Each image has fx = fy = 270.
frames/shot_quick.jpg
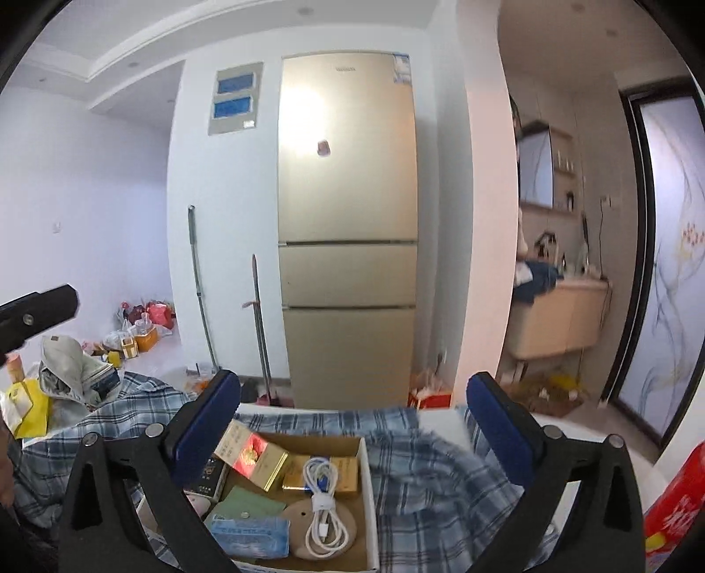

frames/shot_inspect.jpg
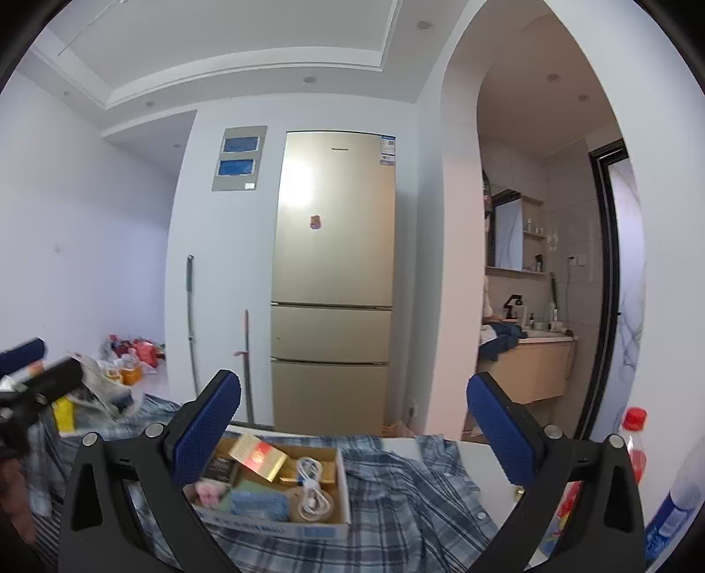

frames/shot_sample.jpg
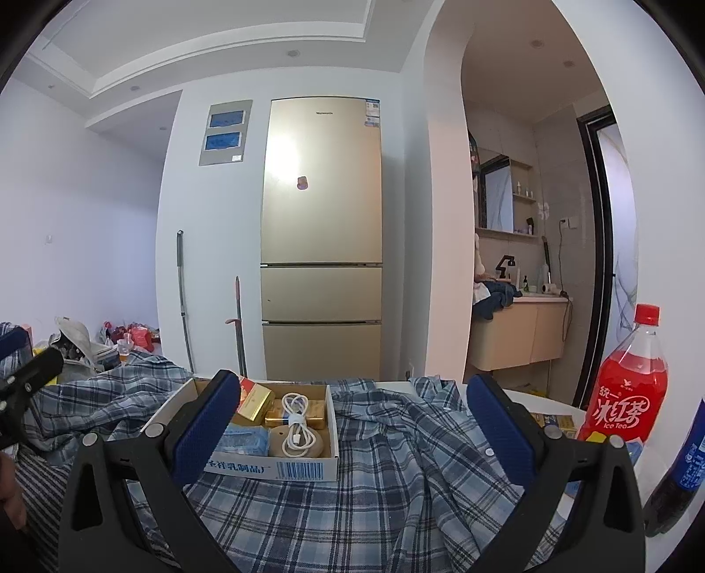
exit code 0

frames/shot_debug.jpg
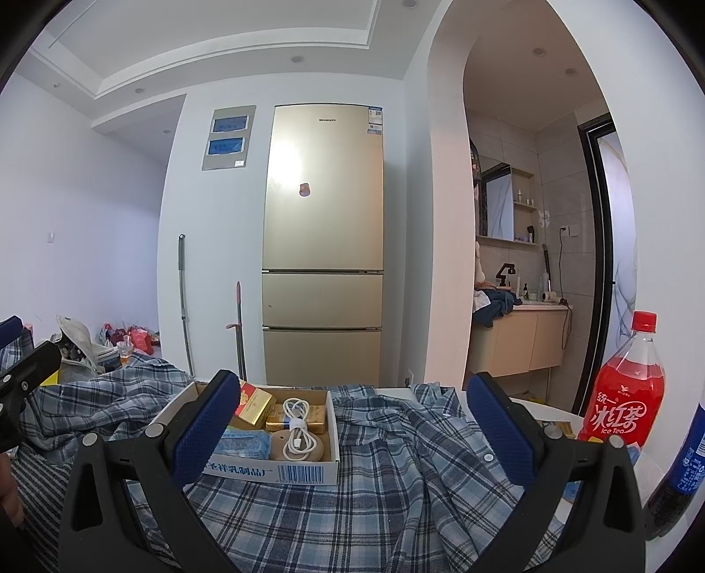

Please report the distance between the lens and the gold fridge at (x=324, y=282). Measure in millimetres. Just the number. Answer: 1156
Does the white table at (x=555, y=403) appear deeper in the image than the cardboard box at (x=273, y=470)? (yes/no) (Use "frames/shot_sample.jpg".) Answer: yes
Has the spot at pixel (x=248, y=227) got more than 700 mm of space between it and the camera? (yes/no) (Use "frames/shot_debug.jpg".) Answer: yes
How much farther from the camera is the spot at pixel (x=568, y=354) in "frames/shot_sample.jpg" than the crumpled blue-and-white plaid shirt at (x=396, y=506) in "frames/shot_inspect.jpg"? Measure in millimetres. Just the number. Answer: 1161
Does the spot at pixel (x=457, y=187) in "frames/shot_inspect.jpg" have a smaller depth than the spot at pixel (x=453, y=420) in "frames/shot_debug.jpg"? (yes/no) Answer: no
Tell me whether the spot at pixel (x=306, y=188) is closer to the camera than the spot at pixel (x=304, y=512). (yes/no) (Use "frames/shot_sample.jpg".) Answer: no
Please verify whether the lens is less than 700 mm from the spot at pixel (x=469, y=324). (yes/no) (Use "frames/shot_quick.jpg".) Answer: no
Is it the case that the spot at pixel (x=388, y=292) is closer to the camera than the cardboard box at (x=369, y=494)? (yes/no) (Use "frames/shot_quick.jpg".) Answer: no
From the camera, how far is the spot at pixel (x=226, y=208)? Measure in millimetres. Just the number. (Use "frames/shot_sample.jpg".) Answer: 1561
